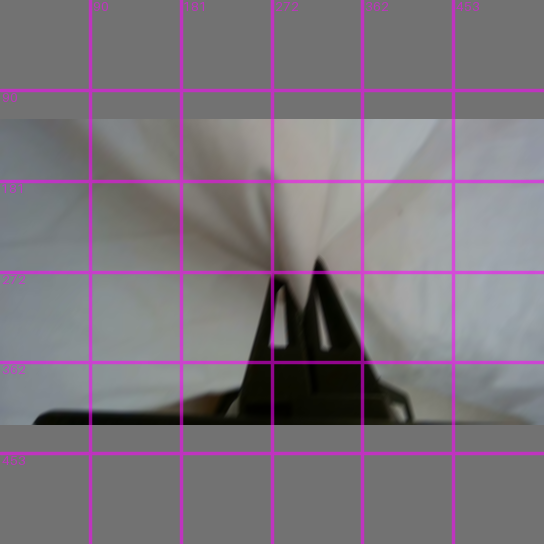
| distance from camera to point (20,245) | 7 inches |
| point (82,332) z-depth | 8 inches |
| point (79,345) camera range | 8 inches |
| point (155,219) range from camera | 8 inches |
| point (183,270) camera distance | 8 inches |
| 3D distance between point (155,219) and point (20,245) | 3 inches |
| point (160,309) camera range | 8 inches |
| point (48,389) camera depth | 8 inches |
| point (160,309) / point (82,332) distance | 2 inches |
